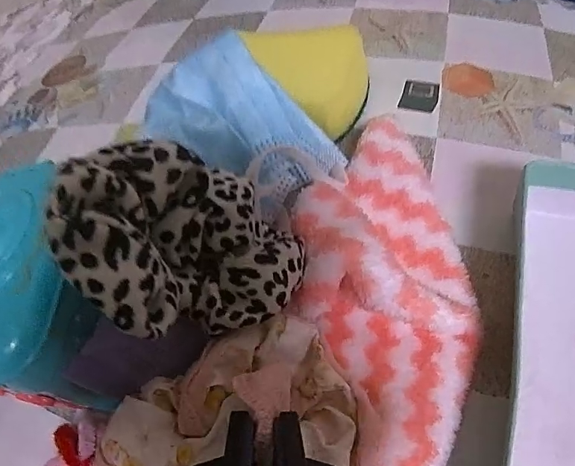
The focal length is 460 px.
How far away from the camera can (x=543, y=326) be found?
157 mm

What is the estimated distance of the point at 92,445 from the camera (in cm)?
14.8

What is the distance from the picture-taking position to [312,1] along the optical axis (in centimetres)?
31.8

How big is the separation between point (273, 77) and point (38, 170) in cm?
11.4

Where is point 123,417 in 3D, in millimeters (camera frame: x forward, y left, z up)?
(136, 54, -60)

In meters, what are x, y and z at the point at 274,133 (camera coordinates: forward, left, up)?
(0.196, 0.005, 0.043)

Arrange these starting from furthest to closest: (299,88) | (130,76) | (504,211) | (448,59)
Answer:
(130,76)
(448,59)
(299,88)
(504,211)

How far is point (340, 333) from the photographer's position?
165mm

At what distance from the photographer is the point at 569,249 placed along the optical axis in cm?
17.0

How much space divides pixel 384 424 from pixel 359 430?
12 millimetres

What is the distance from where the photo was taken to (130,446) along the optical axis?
0.132 metres

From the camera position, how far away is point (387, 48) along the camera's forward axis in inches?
10.54

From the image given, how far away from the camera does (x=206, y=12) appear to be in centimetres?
34.8

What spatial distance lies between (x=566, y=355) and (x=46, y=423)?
23.1 cm

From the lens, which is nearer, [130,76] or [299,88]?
[299,88]

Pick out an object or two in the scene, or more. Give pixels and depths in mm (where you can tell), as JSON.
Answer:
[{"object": "leopard-print scrunchie", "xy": [168, 241]}, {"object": "beige patterned cloth", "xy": [250, 397], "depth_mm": 128}, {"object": "pink-and-white zigzag towel", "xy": [391, 301], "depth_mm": 148}, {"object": "blue face mask", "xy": [227, 107], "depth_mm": 199}, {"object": "yellow sponge", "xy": [317, 77], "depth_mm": 218}]

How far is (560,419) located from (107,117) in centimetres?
31.6

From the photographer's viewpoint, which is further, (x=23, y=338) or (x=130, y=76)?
(x=130, y=76)
